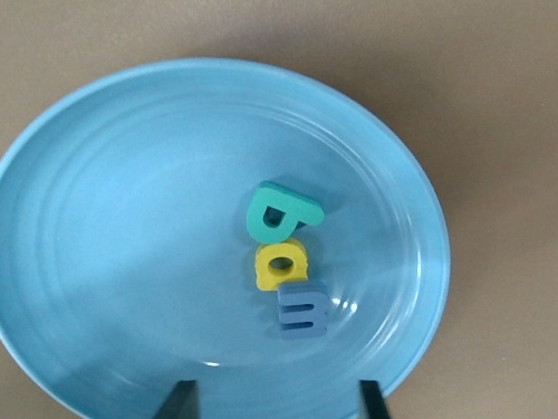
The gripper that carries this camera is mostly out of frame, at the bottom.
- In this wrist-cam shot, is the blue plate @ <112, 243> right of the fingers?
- no
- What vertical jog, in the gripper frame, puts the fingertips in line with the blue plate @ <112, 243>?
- up by 57 millimeters
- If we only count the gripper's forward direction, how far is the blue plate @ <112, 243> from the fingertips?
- 34 millimeters
